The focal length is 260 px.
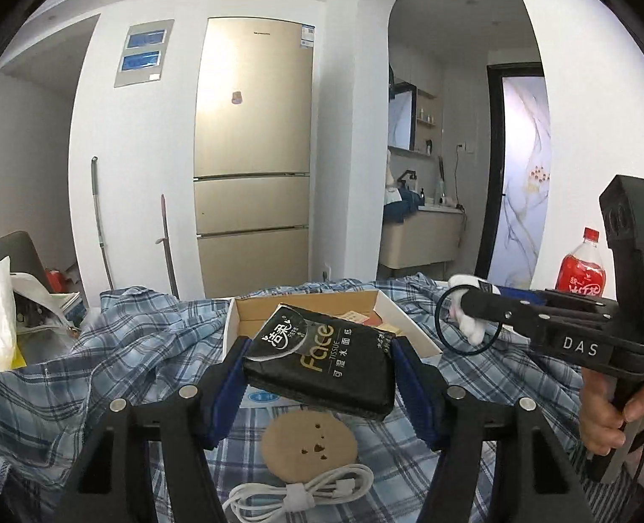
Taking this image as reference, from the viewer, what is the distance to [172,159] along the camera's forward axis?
127.2 cm

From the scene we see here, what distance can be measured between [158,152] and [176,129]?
0.172 m

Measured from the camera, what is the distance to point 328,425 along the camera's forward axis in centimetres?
19.9

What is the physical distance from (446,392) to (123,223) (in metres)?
1.743

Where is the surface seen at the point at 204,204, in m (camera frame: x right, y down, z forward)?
(-0.495, -0.247, 1.002)

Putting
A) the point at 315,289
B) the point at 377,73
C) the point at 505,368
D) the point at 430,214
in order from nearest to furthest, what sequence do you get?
the point at 505,368 → the point at 315,289 → the point at 377,73 → the point at 430,214

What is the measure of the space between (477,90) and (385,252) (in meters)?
1.675

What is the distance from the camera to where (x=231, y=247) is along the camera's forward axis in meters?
1.101

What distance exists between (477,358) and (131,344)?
1.554 feet

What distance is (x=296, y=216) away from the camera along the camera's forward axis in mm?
1189

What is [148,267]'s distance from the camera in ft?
4.551

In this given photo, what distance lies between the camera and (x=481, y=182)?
5.754 ft

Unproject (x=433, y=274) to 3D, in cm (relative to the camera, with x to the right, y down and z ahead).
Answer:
(103.8, 11.2, 227.3)

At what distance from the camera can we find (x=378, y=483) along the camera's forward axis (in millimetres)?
149

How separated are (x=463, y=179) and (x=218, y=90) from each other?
6.383 ft

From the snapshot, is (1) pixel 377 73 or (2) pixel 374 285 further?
(1) pixel 377 73

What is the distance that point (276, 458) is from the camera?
0.525ft

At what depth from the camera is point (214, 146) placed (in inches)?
37.06

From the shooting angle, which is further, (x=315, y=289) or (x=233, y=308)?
(x=315, y=289)

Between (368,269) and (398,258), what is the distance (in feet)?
0.725

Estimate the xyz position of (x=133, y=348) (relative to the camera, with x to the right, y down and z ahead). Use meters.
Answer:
(-0.245, 0.110, 0.257)

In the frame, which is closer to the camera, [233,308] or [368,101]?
[233,308]

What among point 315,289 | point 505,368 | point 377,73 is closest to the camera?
point 505,368
